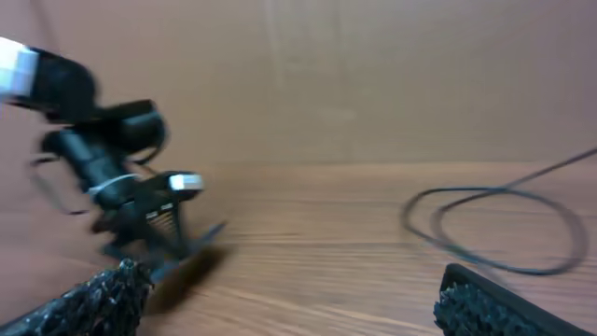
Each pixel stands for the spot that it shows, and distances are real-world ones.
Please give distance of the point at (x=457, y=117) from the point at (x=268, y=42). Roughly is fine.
396mm.

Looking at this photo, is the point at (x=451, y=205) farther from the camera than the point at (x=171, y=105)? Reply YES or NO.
NO.

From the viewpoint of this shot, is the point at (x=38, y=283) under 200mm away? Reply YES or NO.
NO.

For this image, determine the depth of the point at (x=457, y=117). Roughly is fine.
542mm.

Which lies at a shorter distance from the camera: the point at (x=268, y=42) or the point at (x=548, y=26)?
The point at (x=548, y=26).

